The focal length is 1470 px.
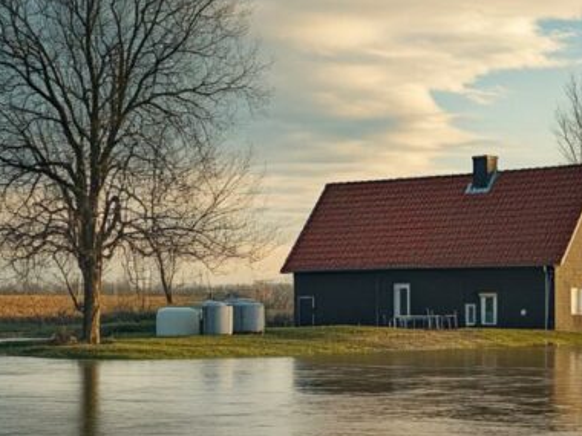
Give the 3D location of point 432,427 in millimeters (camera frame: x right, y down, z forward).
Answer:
(1905, 2821, 19756)

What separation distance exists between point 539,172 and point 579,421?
146 ft

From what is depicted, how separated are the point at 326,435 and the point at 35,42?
30.0m

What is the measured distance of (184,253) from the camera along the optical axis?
150 feet

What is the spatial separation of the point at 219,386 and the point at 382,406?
6.05 meters

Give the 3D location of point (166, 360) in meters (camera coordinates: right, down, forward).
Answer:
(-3.50, 3.99, 41.04)

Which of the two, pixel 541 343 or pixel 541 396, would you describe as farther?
pixel 541 343

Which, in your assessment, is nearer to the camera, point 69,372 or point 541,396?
point 541,396

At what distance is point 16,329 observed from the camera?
63.2 meters

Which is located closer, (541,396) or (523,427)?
(523,427)

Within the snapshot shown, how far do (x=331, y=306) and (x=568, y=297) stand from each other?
10563mm

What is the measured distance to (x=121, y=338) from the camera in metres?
51.2

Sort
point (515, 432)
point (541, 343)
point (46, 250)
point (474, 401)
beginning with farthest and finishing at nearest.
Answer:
point (541, 343), point (46, 250), point (474, 401), point (515, 432)

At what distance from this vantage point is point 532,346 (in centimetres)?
5343

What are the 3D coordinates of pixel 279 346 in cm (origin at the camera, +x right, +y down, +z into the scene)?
(-36, 408, 4652)

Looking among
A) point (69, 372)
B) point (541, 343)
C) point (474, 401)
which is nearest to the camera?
point (474, 401)

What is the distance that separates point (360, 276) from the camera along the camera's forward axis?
64.6 m

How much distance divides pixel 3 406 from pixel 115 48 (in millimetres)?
24535

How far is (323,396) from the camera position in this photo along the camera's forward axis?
84.3 ft

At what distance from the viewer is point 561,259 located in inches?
2342

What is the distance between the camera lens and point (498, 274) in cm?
6144

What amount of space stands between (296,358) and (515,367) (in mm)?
7381

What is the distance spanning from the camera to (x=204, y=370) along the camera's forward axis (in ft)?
115
